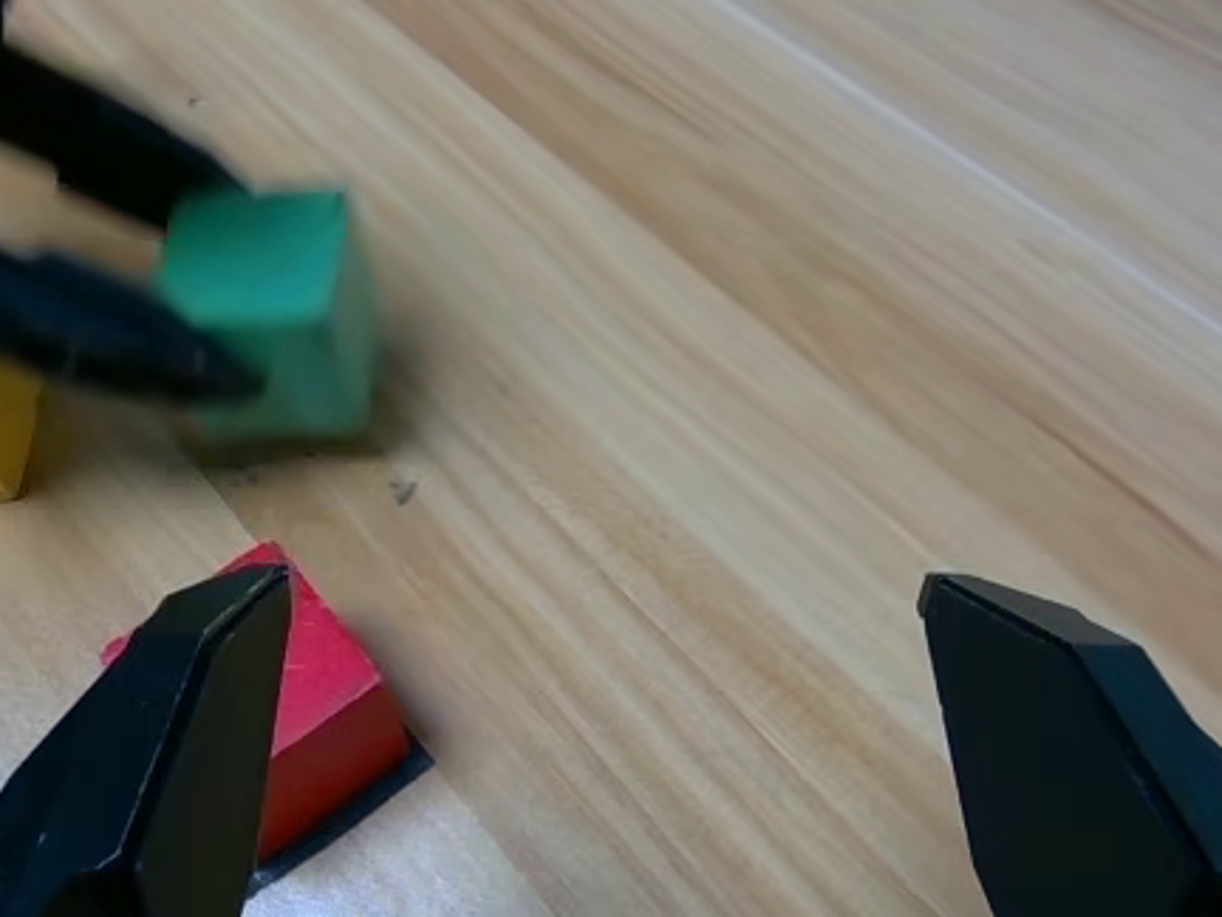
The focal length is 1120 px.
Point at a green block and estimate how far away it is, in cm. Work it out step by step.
Pixel: (267, 273)
Edges: (268, 193), (268, 437)
Size in pixels = 437 - 193 = 244 px
Physical size: about 5.5 cm
Depth = focal length * physical size / size in pixels = 1120 * 5.5 / 244 = 25.2 cm
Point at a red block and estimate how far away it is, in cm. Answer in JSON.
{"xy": [343, 737], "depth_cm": 21.2}
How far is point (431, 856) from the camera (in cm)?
22.4
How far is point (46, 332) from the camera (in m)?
0.218
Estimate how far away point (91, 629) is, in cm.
25.5
